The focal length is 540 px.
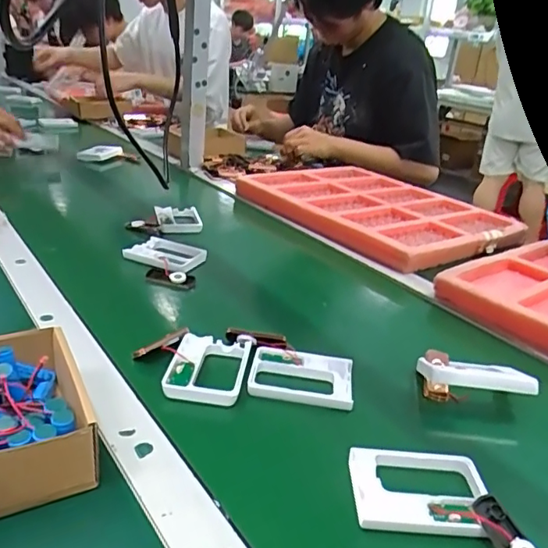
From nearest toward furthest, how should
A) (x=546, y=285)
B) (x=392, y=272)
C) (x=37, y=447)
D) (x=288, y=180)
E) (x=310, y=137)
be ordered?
(x=37, y=447)
(x=546, y=285)
(x=392, y=272)
(x=288, y=180)
(x=310, y=137)

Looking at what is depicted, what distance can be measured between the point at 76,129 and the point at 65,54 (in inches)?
13.79

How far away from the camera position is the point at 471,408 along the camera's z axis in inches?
19.76

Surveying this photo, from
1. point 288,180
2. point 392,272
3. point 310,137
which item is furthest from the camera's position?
point 310,137

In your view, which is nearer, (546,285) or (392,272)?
(546,285)

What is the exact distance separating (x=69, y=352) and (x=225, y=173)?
78.3cm

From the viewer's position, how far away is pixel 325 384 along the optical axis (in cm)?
50.2

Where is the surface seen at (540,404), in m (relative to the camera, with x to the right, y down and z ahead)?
(0.261, 0.128, 0.524)

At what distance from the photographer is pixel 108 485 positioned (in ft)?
1.198

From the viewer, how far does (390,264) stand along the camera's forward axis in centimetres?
78.6

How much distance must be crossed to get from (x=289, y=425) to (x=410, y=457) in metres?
0.101

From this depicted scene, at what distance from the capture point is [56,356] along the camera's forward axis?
436 mm

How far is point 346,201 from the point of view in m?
0.978

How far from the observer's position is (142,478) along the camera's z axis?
37.3 cm

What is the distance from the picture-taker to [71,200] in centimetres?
126.9

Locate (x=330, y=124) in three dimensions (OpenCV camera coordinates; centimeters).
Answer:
(15.7, -41.4, 148.0)

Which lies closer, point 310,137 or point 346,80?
point 310,137

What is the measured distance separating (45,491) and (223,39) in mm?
1625

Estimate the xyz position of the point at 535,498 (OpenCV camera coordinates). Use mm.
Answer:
(192, 165, 393)

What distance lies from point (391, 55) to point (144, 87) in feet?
2.897

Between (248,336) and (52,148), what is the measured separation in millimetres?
817

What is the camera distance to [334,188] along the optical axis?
1.067 metres

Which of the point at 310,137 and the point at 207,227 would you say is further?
the point at 207,227
